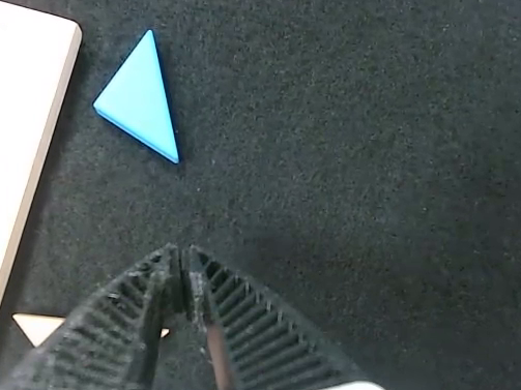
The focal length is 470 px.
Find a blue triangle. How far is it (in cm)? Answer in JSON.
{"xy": [133, 103], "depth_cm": 15.9}
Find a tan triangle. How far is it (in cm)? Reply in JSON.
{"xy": [38, 328], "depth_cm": 14.8}
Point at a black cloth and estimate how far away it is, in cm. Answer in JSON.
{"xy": [363, 101], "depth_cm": 17.3}
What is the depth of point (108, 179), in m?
0.163
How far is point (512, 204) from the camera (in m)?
0.170
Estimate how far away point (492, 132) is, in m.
0.174
